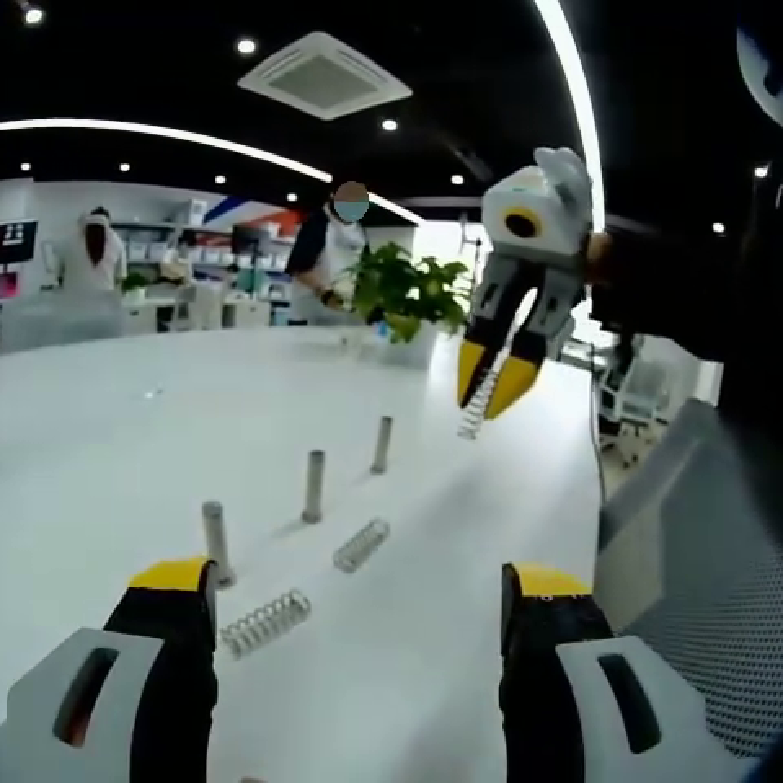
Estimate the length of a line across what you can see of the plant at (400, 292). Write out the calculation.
Physical size ≈ 30.2 cm
Edges: (354, 292), (464, 292)
Size in pixels = 464 - 354 = 110 px
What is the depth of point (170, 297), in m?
2.538
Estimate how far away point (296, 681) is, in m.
0.128
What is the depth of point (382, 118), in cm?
261.7
